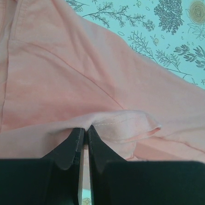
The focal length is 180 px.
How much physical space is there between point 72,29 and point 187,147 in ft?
0.937

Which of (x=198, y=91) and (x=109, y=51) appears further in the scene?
(x=198, y=91)

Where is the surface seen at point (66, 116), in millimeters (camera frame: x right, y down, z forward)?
(-53, 21, 260)

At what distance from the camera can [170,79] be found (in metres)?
0.320

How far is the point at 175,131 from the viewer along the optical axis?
330mm

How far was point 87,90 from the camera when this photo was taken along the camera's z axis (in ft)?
0.885

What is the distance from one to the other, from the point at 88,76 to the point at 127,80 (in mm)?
65

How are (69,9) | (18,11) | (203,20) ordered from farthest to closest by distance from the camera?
(203,20)
(69,9)
(18,11)

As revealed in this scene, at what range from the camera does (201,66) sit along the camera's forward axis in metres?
0.343

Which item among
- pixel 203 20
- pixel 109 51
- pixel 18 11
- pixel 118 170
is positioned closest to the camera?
pixel 118 170

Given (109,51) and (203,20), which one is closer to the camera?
(109,51)

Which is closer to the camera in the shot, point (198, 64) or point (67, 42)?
point (67, 42)

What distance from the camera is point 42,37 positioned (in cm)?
24.2

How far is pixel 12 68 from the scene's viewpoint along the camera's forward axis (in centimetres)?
23.1

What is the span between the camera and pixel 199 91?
1.129ft

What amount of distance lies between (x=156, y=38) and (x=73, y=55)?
14.2 centimetres

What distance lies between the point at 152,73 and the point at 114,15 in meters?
0.111

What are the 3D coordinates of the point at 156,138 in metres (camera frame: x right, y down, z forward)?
(0.092, 0.062, 0.317)

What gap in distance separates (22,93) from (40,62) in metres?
0.050

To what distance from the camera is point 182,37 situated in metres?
0.324

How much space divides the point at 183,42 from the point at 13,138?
1.014 ft

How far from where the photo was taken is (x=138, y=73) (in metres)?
0.298

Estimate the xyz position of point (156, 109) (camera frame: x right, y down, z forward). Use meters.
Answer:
(0.091, 0.012, 0.314)
